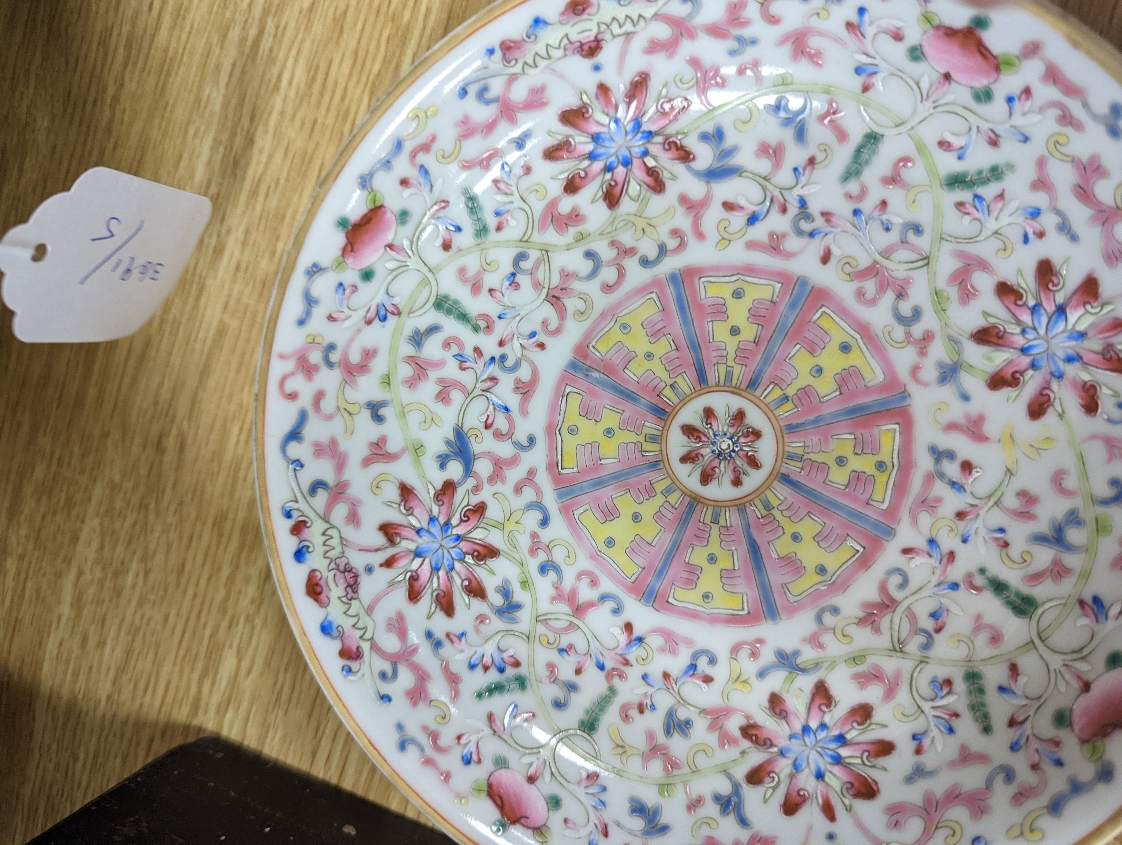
The distance between the lens and the painted lotus flower at 816,753 is 19.6cm.
Seen from the camera, the central medallion at 732,443 lies at a depth of 21.1cm.
The central medallion at 732,443 and the painted lotus flower at 816,753 sit about 7.1cm from each other.
Relative to the camera, pixel 632,328 sits at a depth of 20.9cm.
Relative to the camera, pixel 328,599 sits at a depth of 18.8cm.
Measured from the camera, pixel 976,660 is 19.2cm away.
The range from the camera to pixel 1056,333 is 18.4cm.
